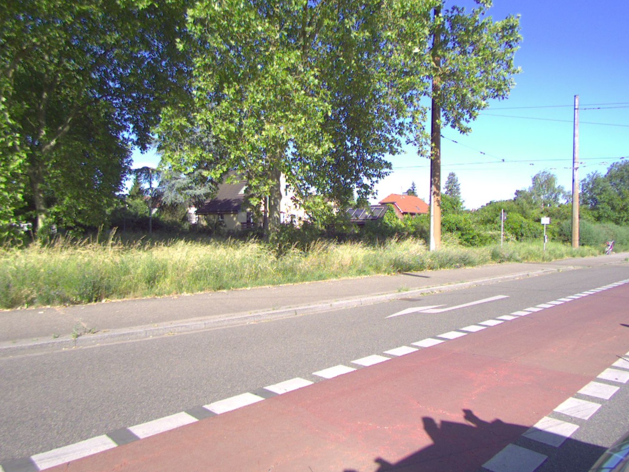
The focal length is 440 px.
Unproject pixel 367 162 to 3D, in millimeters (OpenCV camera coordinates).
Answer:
(1986, -2722, 17230)

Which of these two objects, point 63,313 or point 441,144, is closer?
point 63,313

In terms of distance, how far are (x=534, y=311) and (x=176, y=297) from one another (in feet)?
23.1

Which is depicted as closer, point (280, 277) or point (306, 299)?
point (306, 299)

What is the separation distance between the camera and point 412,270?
15474 millimetres

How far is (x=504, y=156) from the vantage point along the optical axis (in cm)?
2503

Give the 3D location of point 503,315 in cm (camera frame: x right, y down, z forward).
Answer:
(345, 141, 848)

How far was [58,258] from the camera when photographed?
28.1 ft

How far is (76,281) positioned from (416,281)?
8.84m

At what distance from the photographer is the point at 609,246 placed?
33.5 m

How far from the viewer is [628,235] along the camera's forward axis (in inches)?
1625

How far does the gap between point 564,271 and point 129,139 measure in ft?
72.3

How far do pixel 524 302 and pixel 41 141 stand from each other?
62.7 feet

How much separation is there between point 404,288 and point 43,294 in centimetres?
816

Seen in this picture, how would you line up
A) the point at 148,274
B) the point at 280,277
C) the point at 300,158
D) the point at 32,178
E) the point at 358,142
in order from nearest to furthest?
the point at 148,274 < the point at 280,277 < the point at 300,158 < the point at 358,142 < the point at 32,178

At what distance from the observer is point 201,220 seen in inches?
1805

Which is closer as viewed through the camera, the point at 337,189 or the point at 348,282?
the point at 348,282

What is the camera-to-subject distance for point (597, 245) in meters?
31.1

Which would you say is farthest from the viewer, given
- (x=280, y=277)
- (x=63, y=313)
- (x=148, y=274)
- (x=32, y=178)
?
(x=32, y=178)

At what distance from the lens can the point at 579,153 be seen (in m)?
31.4

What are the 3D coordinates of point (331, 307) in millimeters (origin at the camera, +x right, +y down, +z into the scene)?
(330, 1408, 9144)

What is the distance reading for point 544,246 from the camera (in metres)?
28.5

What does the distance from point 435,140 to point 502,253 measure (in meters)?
5.90
